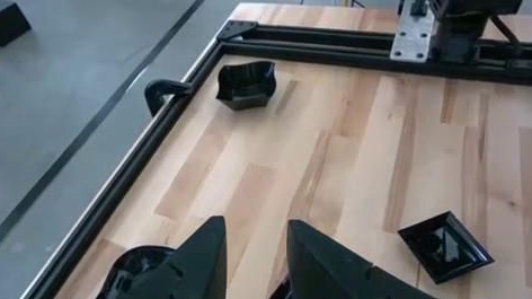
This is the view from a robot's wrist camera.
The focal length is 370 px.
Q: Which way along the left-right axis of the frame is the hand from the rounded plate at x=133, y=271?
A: right
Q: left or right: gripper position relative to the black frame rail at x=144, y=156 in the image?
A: right
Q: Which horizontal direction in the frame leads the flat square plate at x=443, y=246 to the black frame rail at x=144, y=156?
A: left
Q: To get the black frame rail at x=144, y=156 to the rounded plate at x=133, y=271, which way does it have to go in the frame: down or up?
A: down
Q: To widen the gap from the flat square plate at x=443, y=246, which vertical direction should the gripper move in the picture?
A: up
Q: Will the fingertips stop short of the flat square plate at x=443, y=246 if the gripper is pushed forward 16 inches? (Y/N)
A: N
